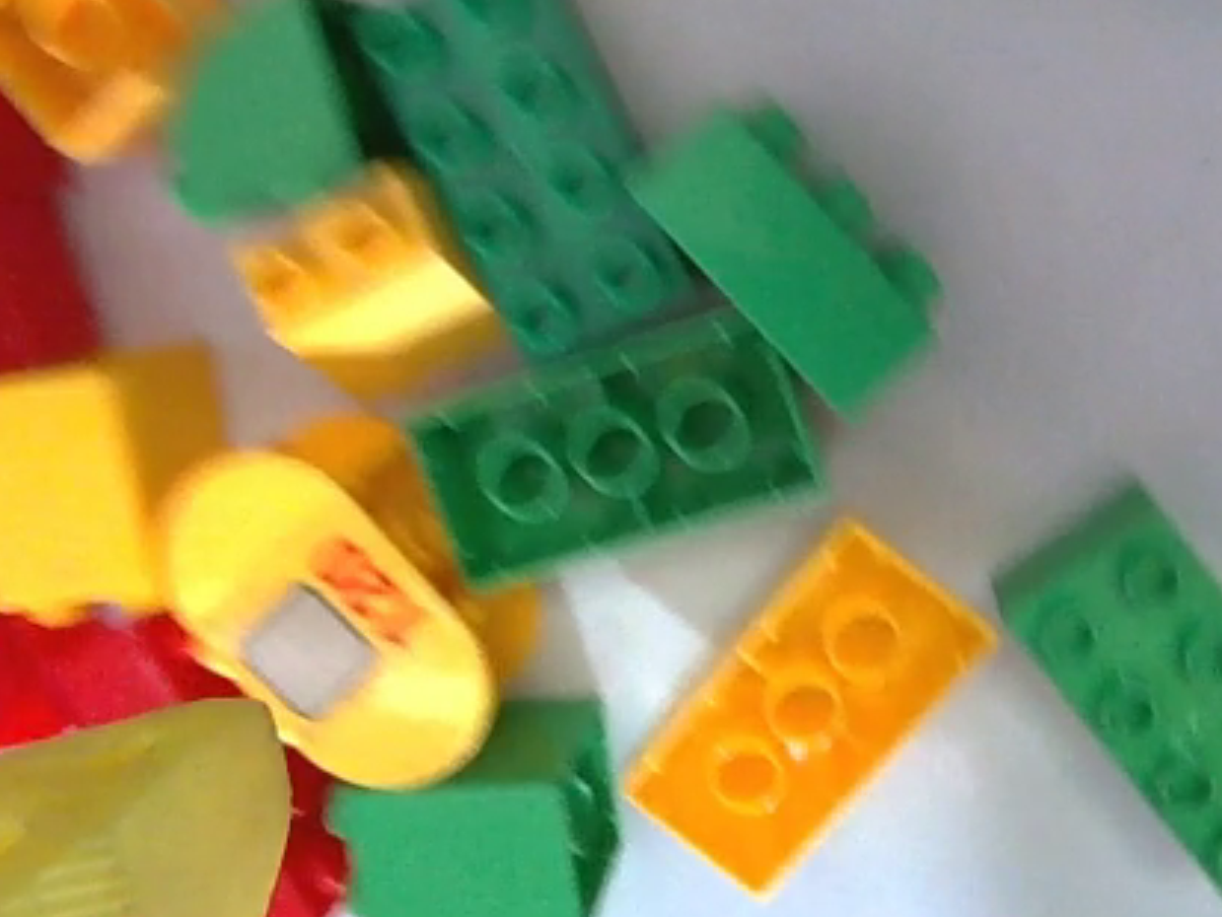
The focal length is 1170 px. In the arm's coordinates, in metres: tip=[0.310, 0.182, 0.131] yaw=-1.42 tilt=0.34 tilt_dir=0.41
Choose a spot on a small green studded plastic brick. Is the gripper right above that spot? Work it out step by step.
Small green studded plastic brick: at (646, 436)
Where the gripper would land: (821, 473)
Offset right in the picture ≈ -0.029 m
Offset up in the picture ≈ 0.005 m
Picture right, in the arm's axes = (cos(yaw), sin(yaw)) = (cos(-1.42), sin(-1.42)) = (0.150, -0.989)
Picture up, in the arm's axes = (-sin(yaw), cos(yaw)) = (0.989, 0.150)
Move = offset right × picture right + offset up × picture up = -0.029 × (0.150, -0.989) + 0.005 × (0.989, 0.150) = (0.001, 0.029) m
New position = tip + move = (0.310, 0.182) + (0.001, 0.029) = (0.311, 0.211) m
Distance to move = √(0.001² + 0.029²) = 0.029 m
Lined up (within 0.02 m)? 0.029 ≥ 0.02, so no
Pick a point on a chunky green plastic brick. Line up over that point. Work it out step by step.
Chunky green plastic brick: at (1111, 604)
Where the gripper would land: (821, 473)
Offset right in the picture ≈ 0.047 m
Offset up in the picture ≈ -0.021 m
Picture right, in the arm's axes = (cos(yaw), sin(yaw)) = (cos(-1.42), sin(-1.42)) = (0.150, -0.989)
Picture up, in the arm's axes = (-sin(yaw), cos(yaw)) = (0.989, 0.150)
Move = offset right × picture right + offset up × picture up = 0.047 × (0.150, -0.989) + (-0.021) × (0.989, 0.150) = (-0.014, -0.050) m
New position = tip + move = (0.310, 0.182) + (-0.014, -0.050) = (0.296, 0.132) m
Distance to move = √((-0.014)² + (-0.050)²) = 0.052 m
Lined up to begin with (within 0.02 m)? 0.052 ≥ 0.02, so no
